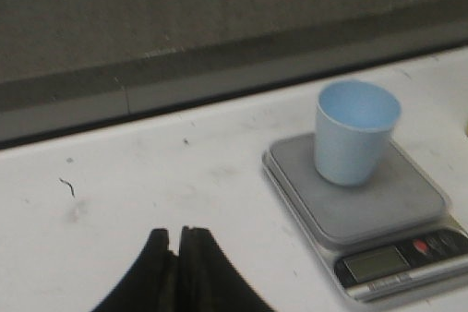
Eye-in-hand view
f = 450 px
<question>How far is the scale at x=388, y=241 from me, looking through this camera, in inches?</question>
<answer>16.9in.</answer>
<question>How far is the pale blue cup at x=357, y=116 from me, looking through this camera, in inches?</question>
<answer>18.3in.</answer>
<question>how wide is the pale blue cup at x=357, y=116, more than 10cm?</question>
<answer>No.</answer>
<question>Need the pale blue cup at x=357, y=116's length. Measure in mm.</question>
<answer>102mm.</answer>
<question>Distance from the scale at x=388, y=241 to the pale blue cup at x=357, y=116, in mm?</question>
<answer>126mm.</answer>
